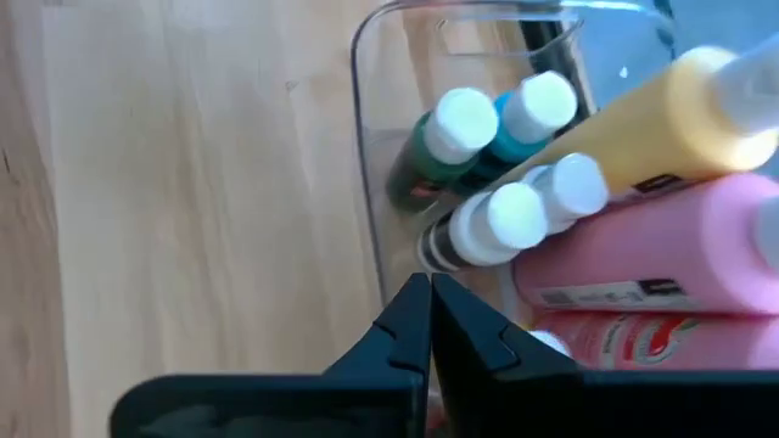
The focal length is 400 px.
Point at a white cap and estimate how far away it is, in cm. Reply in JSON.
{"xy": [460, 127], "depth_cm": 16.0}
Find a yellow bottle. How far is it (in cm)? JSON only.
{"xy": [685, 132], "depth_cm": 13.8}
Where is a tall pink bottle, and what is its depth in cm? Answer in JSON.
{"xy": [674, 254], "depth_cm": 14.1}
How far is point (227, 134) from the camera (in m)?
0.241
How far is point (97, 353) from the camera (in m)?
0.203
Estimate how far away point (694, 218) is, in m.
0.136
